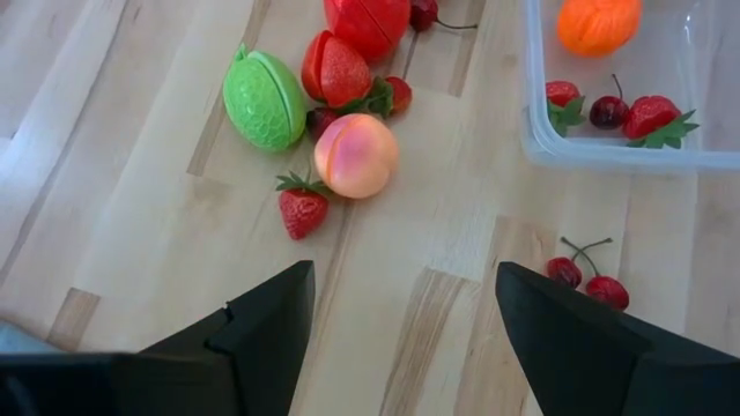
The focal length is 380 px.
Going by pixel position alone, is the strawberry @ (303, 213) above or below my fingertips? above
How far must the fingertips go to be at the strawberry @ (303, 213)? 5.7 in
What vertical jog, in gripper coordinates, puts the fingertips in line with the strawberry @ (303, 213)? down by 1.1 in
